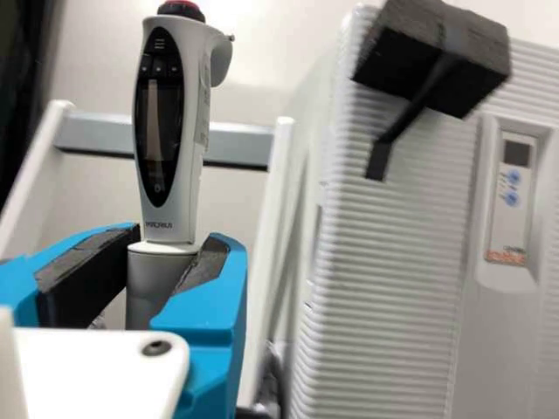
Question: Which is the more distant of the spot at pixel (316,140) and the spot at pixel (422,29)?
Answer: The spot at pixel (316,140)

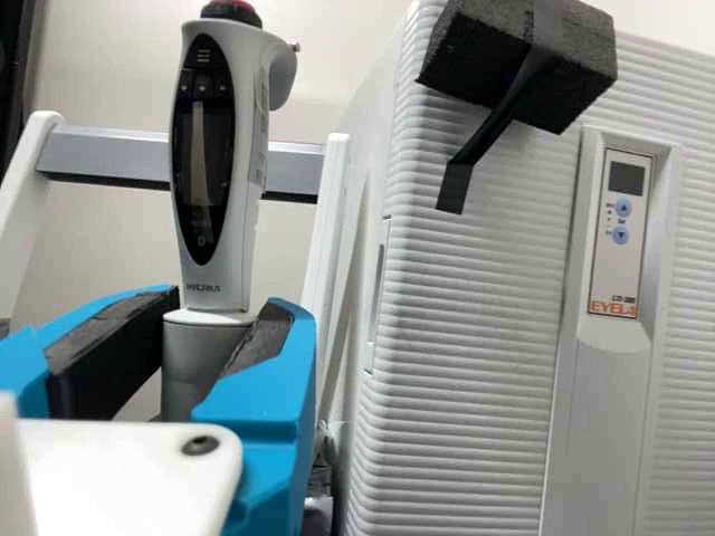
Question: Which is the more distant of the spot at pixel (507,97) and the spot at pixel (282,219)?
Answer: The spot at pixel (282,219)

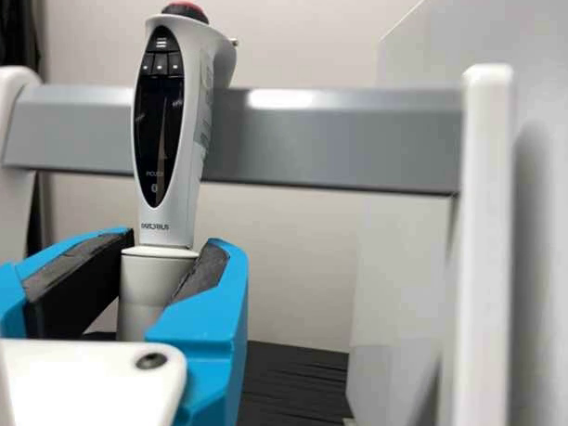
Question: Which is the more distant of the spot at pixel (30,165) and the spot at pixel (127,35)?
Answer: The spot at pixel (127,35)

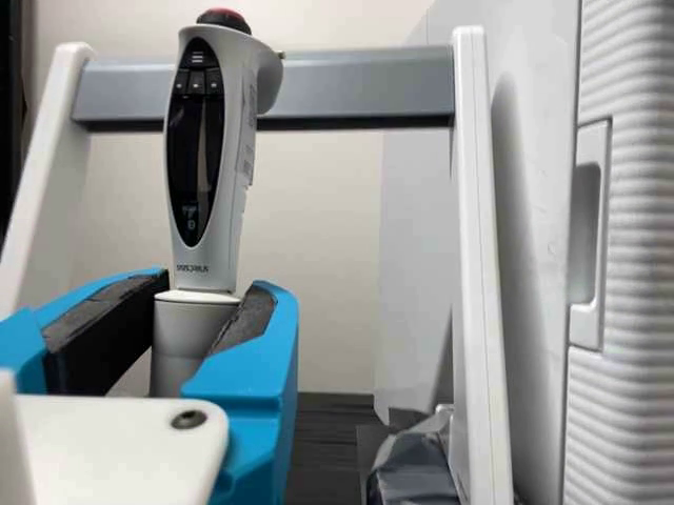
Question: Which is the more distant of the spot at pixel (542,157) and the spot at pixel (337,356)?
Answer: The spot at pixel (337,356)

